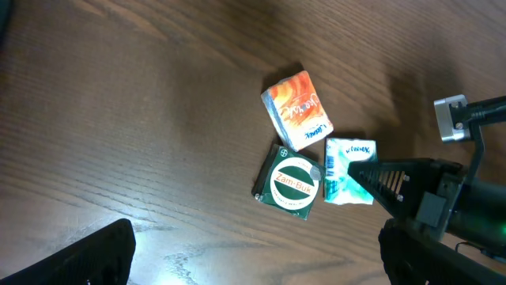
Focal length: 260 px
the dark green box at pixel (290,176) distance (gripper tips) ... 182mm
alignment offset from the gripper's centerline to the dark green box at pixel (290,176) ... right by 38mm and down by 80mm
